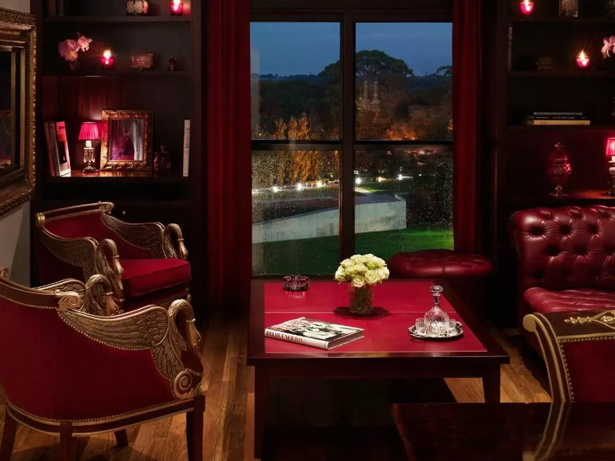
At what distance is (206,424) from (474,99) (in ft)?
10.4

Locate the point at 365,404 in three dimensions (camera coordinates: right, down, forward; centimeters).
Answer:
(27, 81, 435)

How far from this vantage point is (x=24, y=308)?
10.0 feet

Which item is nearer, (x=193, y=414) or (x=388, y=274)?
(x=193, y=414)

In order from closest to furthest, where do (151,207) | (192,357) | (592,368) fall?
(592,368) < (192,357) < (151,207)

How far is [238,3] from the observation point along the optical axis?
6252 mm

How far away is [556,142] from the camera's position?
625cm

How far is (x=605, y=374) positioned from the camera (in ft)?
7.81

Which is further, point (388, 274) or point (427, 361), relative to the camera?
point (388, 274)

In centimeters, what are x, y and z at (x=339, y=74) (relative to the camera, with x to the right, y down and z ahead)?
(23, -112, 666)

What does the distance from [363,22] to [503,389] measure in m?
2.99

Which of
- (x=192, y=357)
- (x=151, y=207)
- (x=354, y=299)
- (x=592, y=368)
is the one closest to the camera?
(x=592, y=368)

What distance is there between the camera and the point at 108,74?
5.82m

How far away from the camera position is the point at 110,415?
127 inches

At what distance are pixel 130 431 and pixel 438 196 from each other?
345 cm

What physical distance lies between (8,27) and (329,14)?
97.5 inches

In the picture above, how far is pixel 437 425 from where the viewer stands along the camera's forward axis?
1972 mm

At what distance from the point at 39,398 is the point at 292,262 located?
3.82m

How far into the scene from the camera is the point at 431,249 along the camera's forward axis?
6219 millimetres

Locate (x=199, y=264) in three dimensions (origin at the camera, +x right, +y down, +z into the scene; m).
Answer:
(-0.69, 0.21, 5.90)

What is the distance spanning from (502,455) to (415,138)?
5112 mm

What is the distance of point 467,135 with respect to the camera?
6380mm

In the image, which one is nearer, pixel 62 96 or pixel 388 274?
pixel 388 274
